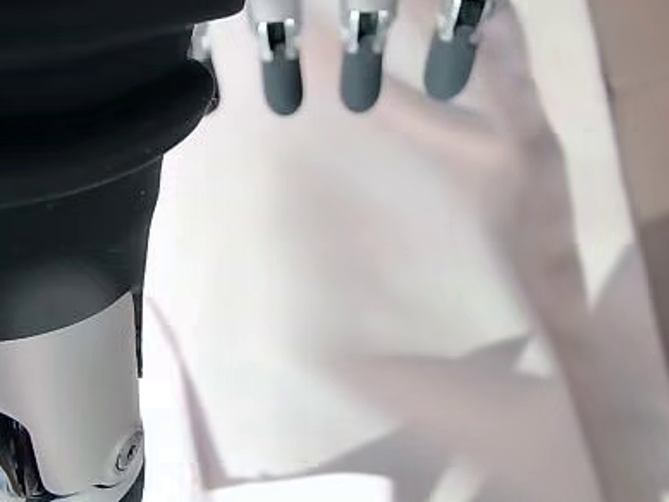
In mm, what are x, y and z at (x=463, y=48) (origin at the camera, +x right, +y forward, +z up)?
(35, 154, 56)

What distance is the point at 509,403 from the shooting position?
0.293 metres

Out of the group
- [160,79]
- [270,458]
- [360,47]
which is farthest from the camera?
[270,458]

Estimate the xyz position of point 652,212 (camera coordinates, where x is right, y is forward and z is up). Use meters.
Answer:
(0.174, 0.321, 0.022)

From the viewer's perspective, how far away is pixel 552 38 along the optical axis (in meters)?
0.365

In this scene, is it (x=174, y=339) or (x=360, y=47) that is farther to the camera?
(x=174, y=339)

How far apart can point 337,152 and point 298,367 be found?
0.122 meters

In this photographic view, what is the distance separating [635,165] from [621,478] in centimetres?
16.9

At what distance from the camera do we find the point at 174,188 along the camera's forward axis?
12.59 inches

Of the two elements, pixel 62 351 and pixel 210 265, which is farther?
pixel 210 265

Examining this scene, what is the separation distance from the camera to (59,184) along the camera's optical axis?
0.167 feet

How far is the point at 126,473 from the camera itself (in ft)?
0.296

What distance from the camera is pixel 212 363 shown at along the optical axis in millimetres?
278

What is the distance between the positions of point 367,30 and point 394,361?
6.72 inches

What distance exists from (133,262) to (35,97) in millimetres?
27

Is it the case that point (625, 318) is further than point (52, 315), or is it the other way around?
point (625, 318)

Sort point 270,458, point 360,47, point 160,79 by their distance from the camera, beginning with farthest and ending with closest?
1. point 270,458
2. point 360,47
3. point 160,79

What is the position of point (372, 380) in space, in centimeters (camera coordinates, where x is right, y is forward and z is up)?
(1.8, 27.0, -6.3)

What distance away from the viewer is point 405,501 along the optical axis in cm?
25.6

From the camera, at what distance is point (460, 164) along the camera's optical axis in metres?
0.336

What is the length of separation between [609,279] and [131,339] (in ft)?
0.972

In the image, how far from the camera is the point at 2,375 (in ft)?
0.216

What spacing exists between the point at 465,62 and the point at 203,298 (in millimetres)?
188
